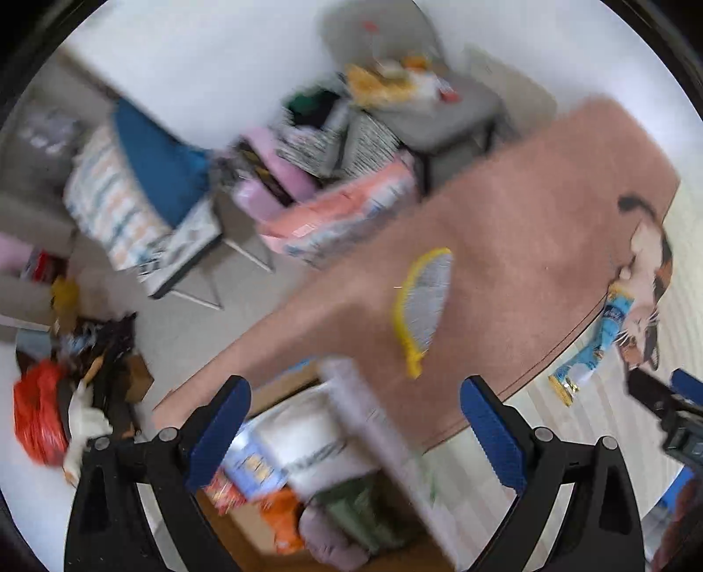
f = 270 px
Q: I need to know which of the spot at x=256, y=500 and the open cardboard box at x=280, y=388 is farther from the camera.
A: spot at x=256, y=500
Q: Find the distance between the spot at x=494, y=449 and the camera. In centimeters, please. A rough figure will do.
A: 7
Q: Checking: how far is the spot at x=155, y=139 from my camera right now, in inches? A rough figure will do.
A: 23
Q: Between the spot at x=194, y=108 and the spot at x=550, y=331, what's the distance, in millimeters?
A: 1008
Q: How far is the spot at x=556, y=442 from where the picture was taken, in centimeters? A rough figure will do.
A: 6
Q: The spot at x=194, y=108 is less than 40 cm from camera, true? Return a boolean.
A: false
